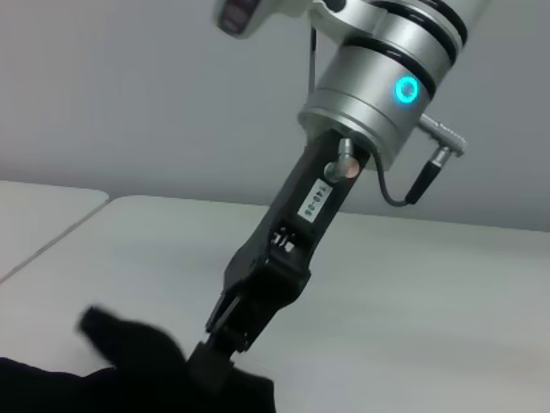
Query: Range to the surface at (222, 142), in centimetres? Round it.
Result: 85 centimetres.
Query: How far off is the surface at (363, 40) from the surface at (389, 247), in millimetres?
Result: Close to 313 millimetres.
